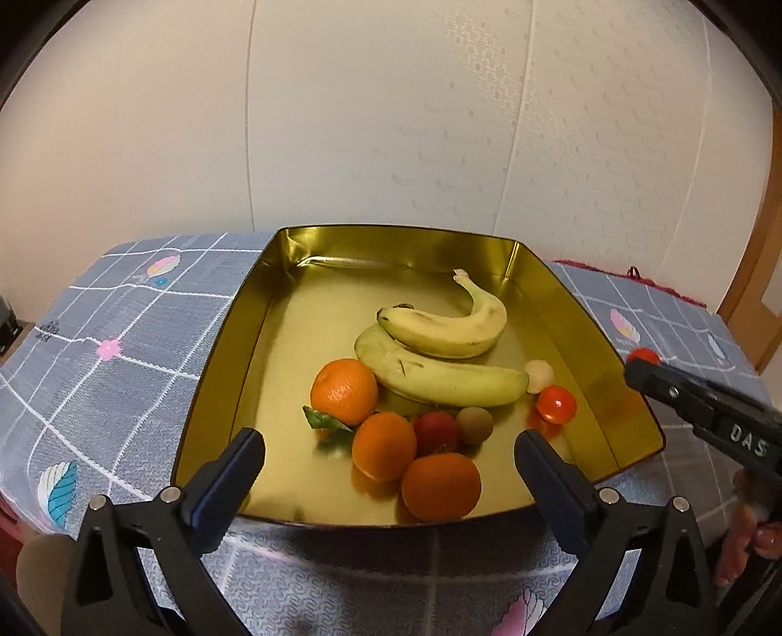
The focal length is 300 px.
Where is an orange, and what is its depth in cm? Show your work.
Pixel: (343, 392)
Opposite edges: (317, 375), (376, 404)
Size in pixels = √((376 - 317)² + (404 - 375)²) = 66 px
Physical size ≈ 3.9 cm
Distance from the camera = focal length × physical size / size in pixels = 300 × 3.9 / 66 = 17.7 cm
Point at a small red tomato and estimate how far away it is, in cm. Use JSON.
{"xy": [555, 400], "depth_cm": 18.6}
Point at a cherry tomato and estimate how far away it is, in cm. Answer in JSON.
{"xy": [641, 352], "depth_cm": 13.9}
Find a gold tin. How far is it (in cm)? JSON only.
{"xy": [316, 288], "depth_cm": 29.6}
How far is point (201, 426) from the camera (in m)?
0.129
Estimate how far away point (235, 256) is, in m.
0.349
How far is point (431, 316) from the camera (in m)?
0.221
